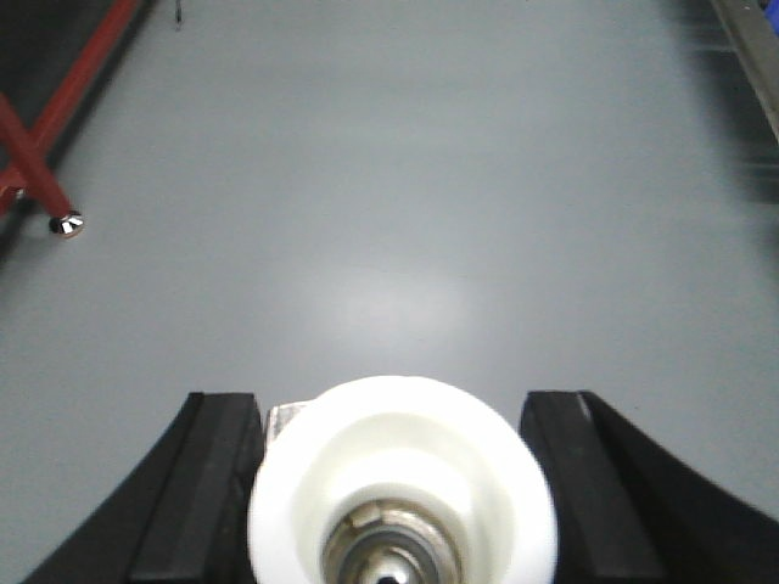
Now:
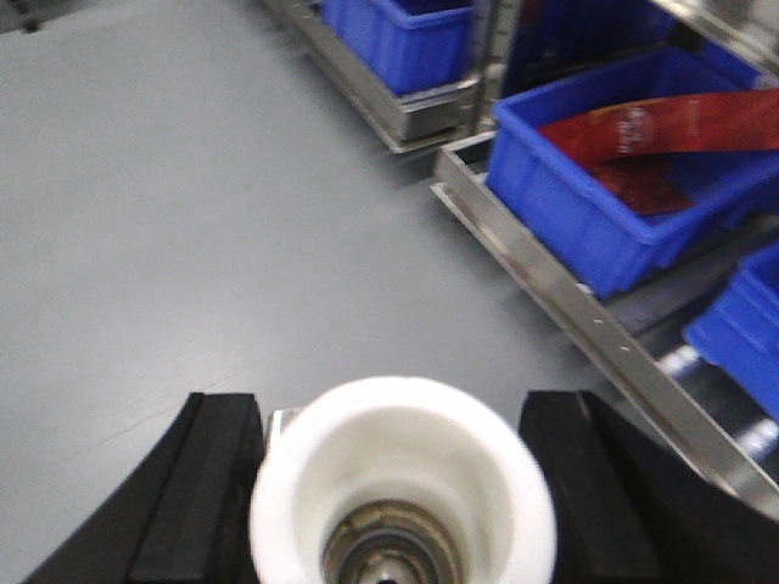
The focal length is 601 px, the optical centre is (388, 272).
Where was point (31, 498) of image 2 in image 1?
[132, 364]
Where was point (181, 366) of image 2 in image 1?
[271, 277]
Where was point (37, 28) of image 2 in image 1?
out of view
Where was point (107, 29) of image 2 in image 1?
out of view
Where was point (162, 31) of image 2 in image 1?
out of view
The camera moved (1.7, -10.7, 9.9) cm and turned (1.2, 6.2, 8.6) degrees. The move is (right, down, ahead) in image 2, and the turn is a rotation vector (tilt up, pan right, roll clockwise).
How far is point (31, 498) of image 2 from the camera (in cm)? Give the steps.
Same point in image 1: (132, 364)
Lens distortion: small
Corrected for the turn = (132, 364) rotated by (-1.2, -6.2, -8.6) degrees = (69, 427)
Shift in y = 427 - 498 = -71 px
Pixels from centre = 427 - 272 = 155 px
Depth = (focal length * move down - pixels from centre * move ahead) / shift = (601 * (-10.7) - 155 * 9.9) / (-71) = (-6430.7 - 1534.5) / (-71) = -7965.2 / (-71) = 112.2 cm
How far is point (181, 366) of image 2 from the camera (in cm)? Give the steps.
Same point in image 1: (271, 277)
Lens distortion: small
Corrected for the turn = (271, 277) rotated by (-1.2, -6.2, -8.6) degrees = (205, 313)
Shift in y = 313 - 366 = -53 px
Pixels from centre = 313 - 272 = 41 px
Depth = (focal length * move down - pixels from centre * move ahead) / shift = (601 * (-10.7) - 41 * 9.9) / (-53) = (-6430.7 - 405.9) / (-53) = -6836.6 / (-53) = 129.0 cm
